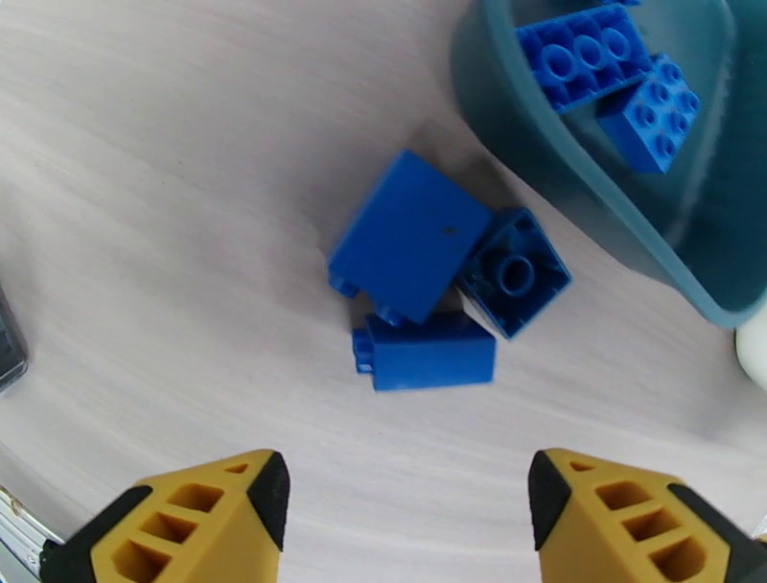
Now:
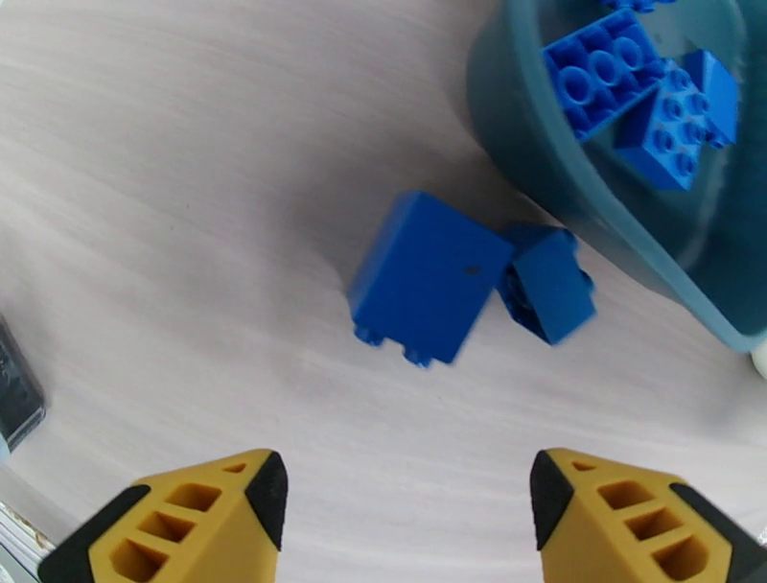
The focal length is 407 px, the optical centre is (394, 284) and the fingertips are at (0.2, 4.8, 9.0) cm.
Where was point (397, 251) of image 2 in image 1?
[375, 204]
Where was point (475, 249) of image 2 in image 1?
[451, 210]
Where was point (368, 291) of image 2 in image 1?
[344, 242]
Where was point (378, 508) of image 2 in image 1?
[350, 481]
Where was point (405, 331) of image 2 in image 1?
[379, 285]
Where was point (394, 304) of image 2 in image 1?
[369, 257]
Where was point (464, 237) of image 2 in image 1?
[441, 197]
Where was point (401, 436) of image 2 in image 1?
[376, 404]
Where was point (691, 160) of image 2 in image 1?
[671, 143]
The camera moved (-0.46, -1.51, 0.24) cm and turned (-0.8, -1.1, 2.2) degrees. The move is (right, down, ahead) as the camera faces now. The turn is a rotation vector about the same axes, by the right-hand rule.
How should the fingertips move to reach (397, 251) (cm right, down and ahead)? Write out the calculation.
Same point in image 1: (375, 204)
Lens distortion: small
Without the rotation = (375, 204) rotated by (0.8, 1.1, -2.2) degrees = (380, 199)
Shift in y = 199 − 251 = -52 px
Pixels from centre = 199 − 284 = -85 px
Depth = (focal length × move down − pixels from centre × move ahead) / shift = (407 × (-1.51) − (-85) × 0.24) / (-52) = (-614.57 − (-20.4)) / (-52) = -594.17 / (-52) = 11.4 cm
Right of the camera = (x − centre x) × depth / focal length = (397 − 394) × 11.4 / 407 = 0.1 cm
Down from the camera = (y − centre y) × depth / focal length = (251 − 284) × 11.4 / 407 = -0.9 cm
Offset = (right, down, depth) − fingertips = (0.1, -0.9, 11.4) − (0.2, 4.8, 9.0) = (-0.1, -5.7, 2.4) cm
Would closing now pinch that exact spot? no
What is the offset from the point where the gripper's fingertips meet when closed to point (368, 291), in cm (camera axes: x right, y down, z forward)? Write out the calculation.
Same point in image 1: (344, 242)
Lens distortion: small
Without the rotation = (344, 242) rotated by (0.8, 1.1, -2.2) degrees = (350, 238)
Shift in y = 238 − 291 = -53 px
Pixels from centre = 238 − 284 = -46 px
Depth = (focal length × move down − pixels from centre × move ahead) / shift = (407 × (-1.51) − (-46) × 0.24) / (-53) = (-614.57 − (-11.04)) / (-53) = -603.53 / (-53) = 11.4 cm
Right of the camera = (x − centre x) × depth / focal length = (368 − 394) × 11.4 / 407 = -0.7 cm
Down from the camera = (y − centre y) × depth / focal length = (291 − 284) × 11.4 / 407 = 0.2 cm
Offset = (right, down, depth) − fingertips = (-0.7, 0.2, 11.4) − (0.2, 4.8, 9.0) = (-0.9, -4.6, 2.4) cm
Would closing now pinch that exact spot? no
